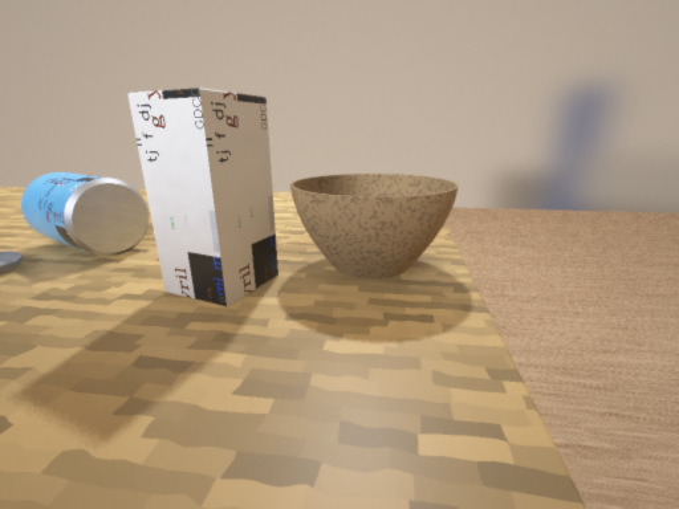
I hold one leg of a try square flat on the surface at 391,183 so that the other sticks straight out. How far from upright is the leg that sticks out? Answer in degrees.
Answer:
79°
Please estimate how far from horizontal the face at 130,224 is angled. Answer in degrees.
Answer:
90°
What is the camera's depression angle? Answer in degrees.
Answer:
19°
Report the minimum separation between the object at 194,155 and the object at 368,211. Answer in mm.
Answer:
15 millimetres
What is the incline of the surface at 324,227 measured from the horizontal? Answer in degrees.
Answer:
68°
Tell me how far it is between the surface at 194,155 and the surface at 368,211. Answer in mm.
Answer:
112 millimetres
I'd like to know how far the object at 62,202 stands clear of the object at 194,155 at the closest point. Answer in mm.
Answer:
107 millimetres
